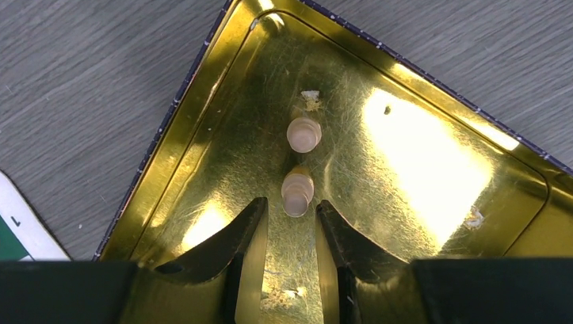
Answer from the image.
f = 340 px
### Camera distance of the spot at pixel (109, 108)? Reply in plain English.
The spot at pixel (109, 108) is at a depth of 178 millimetres.

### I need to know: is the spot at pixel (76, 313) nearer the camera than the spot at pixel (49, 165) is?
Yes.

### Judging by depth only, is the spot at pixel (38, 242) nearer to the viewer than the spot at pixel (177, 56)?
No.

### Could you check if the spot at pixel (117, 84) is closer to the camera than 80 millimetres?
No.

